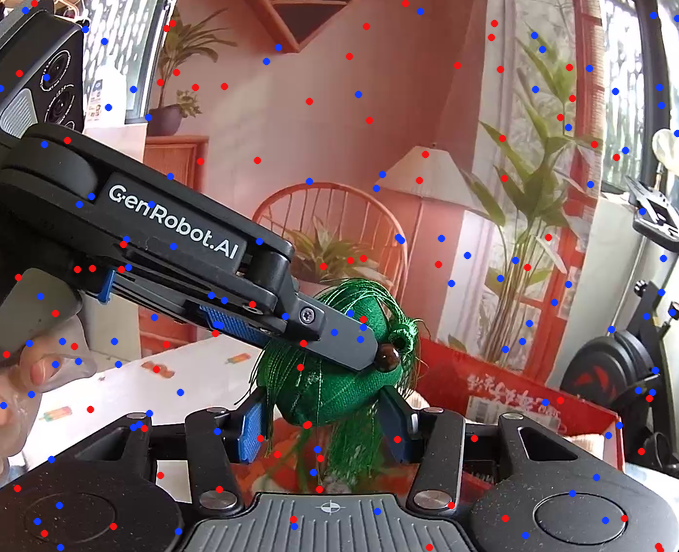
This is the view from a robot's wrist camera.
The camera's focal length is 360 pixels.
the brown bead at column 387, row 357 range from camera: 13.0 cm
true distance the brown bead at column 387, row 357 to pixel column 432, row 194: 79.2 cm
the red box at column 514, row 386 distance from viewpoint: 41.1 cm
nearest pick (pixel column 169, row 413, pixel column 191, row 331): Pixel column 169, row 413
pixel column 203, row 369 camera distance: 55.5 cm
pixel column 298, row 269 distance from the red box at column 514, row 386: 63.2 cm
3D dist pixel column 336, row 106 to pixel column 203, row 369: 66.5 cm
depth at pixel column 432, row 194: 85.8 cm
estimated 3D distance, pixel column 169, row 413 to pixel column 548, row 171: 98.0 cm
